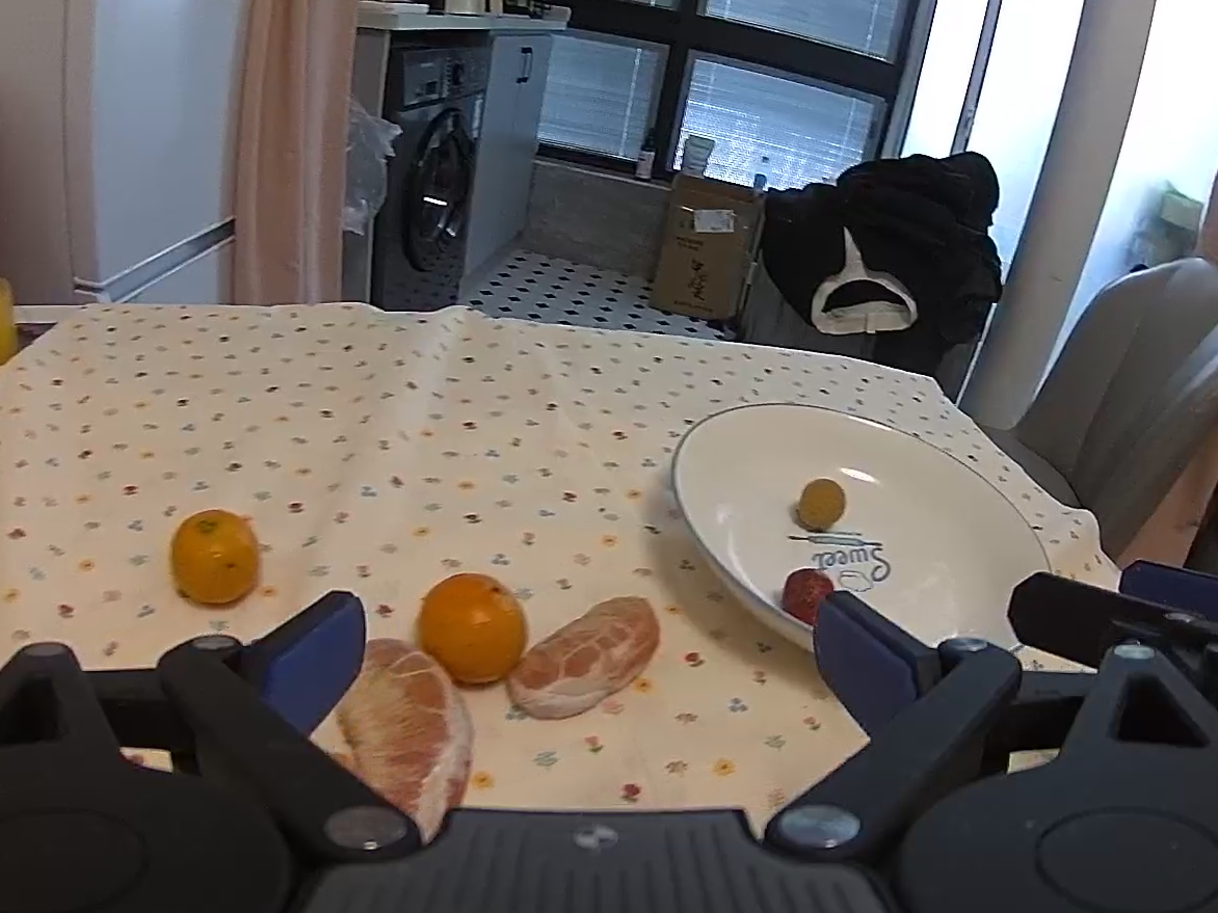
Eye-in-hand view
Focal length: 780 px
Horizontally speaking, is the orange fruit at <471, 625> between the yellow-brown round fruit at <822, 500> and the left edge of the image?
yes
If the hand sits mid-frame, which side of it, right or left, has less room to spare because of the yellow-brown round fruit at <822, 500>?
right
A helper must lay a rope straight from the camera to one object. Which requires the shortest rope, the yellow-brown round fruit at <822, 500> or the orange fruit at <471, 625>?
the orange fruit
